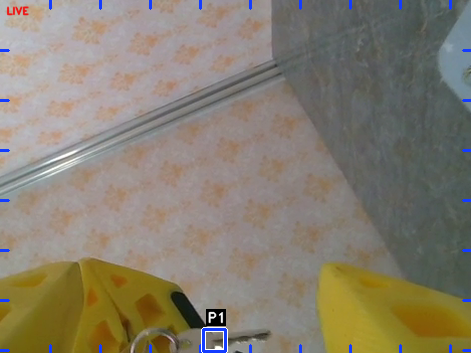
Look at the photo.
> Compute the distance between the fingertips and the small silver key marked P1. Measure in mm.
It measures 64 millimeters.
